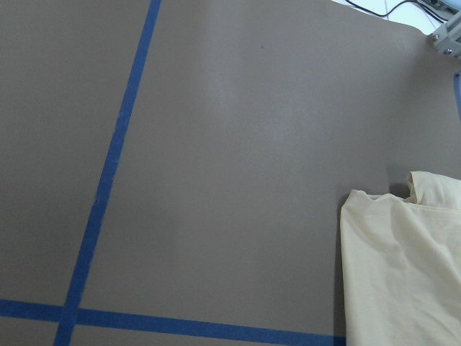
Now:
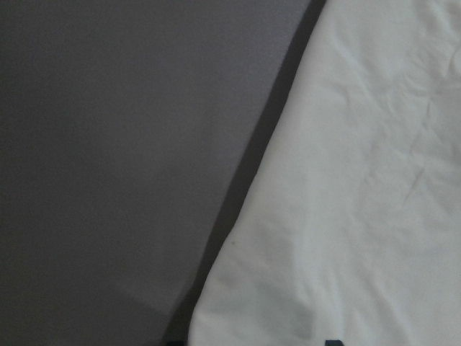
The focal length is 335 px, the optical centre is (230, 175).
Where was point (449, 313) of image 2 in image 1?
out of view
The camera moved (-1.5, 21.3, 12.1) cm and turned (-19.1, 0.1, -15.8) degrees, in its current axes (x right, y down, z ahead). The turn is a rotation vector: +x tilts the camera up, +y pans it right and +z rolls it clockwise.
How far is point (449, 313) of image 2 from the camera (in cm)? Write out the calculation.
Match in image 1: out of view, so can't triangulate
Depth ≈ 20.3 cm
